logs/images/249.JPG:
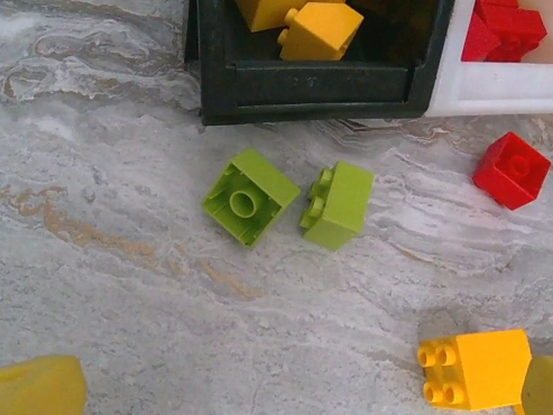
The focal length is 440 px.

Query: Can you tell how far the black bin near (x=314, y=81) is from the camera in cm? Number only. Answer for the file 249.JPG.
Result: 21.0
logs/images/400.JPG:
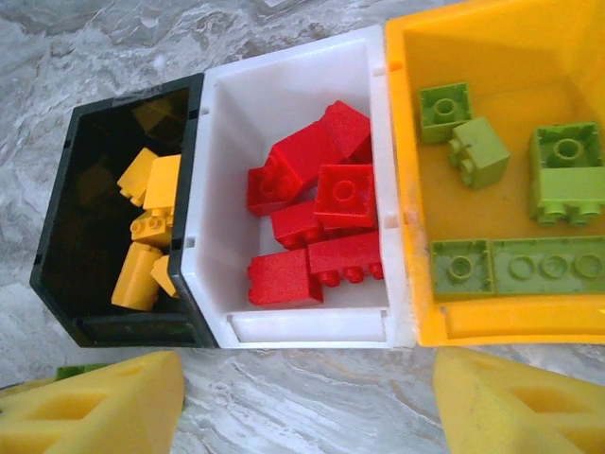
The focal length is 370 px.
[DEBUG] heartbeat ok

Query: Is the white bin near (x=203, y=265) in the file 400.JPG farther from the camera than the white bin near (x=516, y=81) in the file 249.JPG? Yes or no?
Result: no
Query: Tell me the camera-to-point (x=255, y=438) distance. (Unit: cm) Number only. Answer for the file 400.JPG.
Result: 24.1
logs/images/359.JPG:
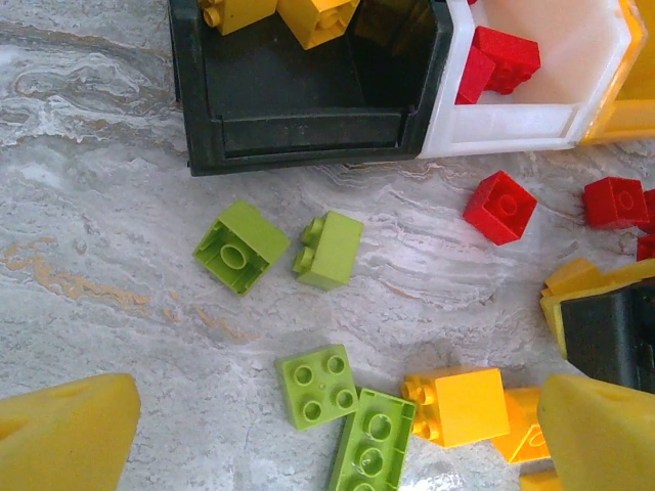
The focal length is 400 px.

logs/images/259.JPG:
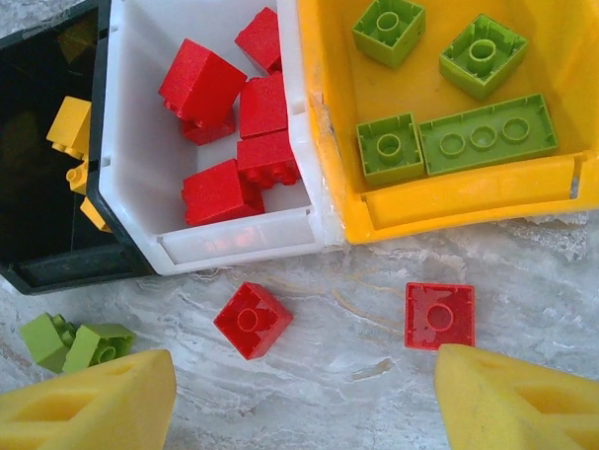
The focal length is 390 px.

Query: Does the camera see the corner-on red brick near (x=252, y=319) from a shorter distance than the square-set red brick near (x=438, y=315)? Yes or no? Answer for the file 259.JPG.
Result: no
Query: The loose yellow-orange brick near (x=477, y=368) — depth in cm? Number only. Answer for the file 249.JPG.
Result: 18.6
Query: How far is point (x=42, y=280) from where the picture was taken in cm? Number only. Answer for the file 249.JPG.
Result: 18.8
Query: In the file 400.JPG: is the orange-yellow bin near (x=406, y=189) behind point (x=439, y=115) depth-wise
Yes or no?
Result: no
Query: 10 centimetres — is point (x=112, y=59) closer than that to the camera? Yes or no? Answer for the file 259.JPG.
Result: no
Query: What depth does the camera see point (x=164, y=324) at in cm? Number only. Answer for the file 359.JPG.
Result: 18.8
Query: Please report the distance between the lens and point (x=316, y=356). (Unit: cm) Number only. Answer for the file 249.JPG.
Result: 20.3
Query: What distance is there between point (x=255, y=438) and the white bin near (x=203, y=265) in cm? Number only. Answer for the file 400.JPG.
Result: 12.4
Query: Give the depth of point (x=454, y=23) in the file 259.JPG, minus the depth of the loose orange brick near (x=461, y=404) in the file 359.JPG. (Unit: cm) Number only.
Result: 4.4
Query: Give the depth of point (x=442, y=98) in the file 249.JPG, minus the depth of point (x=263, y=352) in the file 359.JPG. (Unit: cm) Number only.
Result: 3.1
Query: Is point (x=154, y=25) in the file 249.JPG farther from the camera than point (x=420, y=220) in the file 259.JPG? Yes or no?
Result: yes
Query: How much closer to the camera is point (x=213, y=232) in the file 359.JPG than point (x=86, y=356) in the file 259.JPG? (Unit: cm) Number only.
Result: 6.6
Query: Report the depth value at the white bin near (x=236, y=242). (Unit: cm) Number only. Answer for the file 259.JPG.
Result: 21.6
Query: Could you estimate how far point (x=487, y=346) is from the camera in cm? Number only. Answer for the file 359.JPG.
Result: 24.0
